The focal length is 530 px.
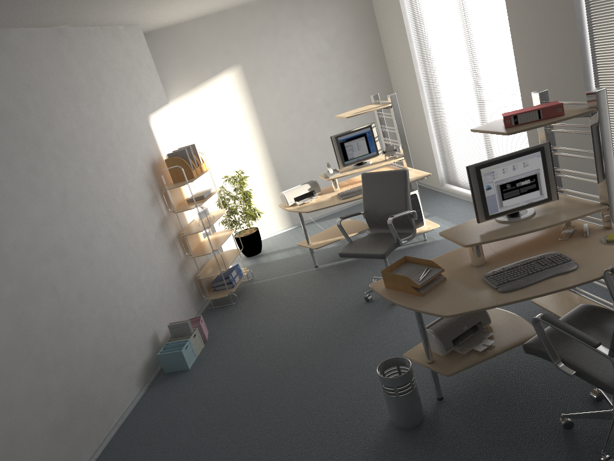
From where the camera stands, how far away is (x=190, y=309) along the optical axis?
218 inches

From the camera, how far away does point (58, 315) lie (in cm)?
378

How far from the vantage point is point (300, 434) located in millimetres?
3412

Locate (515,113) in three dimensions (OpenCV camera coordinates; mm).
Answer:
(1234, -694, 3165)

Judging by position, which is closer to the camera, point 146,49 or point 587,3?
point 587,3

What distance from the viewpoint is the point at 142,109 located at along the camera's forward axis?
17.9ft

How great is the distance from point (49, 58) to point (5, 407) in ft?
8.71

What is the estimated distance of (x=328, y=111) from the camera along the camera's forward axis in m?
7.34

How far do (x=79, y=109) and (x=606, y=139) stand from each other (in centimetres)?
392

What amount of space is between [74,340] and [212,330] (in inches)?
61.4

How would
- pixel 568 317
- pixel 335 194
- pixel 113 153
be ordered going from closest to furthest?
pixel 568 317 → pixel 113 153 → pixel 335 194

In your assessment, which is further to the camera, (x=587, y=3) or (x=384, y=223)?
(x=384, y=223)

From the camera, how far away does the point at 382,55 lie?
7355 mm

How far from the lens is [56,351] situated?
370 centimetres

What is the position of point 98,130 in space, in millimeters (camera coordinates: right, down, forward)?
(-1826, -878, 4678)

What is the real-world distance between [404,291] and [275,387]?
1.39m

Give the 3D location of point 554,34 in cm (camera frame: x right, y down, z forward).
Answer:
(197, -156, 426)

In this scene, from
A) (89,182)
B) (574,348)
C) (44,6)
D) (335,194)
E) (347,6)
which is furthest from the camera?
(347,6)

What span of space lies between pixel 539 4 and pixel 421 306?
9.40ft

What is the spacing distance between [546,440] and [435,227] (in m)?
3.09

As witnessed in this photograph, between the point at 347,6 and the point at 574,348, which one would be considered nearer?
the point at 574,348

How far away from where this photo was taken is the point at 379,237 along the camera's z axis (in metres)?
4.82

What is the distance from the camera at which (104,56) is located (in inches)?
197
